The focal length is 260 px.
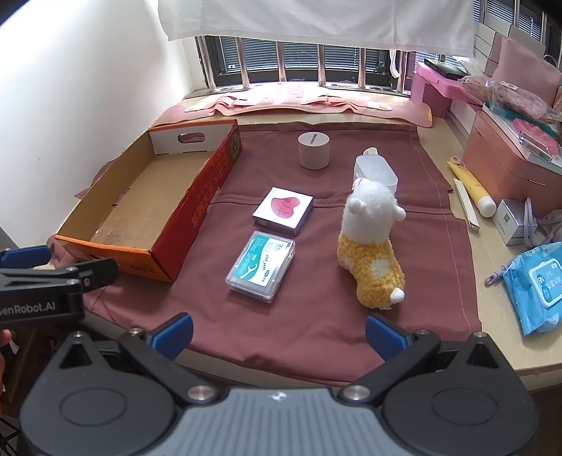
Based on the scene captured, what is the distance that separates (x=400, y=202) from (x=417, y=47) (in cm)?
56.1

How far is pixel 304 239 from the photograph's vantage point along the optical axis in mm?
359

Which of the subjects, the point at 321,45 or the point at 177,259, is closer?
the point at 177,259

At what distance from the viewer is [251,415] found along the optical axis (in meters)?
0.04

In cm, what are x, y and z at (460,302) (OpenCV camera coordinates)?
(22.8, 8.8, 26.9)

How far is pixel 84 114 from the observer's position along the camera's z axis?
19.11 inches

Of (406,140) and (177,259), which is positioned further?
(406,140)

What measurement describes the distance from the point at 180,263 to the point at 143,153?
1.099 ft

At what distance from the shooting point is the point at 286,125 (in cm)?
57.0

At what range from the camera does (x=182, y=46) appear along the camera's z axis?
81.5 cm

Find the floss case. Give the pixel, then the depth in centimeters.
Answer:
(261, 266), 30.9 centimeters

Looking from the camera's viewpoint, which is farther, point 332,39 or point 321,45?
point 321,45

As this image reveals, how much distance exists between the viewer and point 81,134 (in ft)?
1.62

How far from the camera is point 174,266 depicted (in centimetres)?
32.6

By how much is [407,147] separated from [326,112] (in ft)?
0.79

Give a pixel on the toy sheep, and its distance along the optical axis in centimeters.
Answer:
(371,245), 27.0 centimeters

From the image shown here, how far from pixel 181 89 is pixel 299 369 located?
3.372 feet

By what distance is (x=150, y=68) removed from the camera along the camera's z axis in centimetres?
68.7

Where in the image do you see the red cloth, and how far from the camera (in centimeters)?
(334, 333), 26.6 centimeters

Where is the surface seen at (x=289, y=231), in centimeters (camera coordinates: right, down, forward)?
(1.2, 0.5, 36.5)
